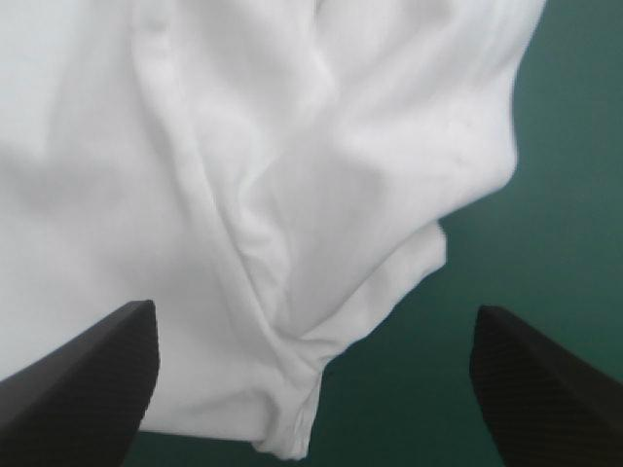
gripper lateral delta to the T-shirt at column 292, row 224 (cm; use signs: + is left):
0.9
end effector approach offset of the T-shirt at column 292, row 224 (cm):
7.1
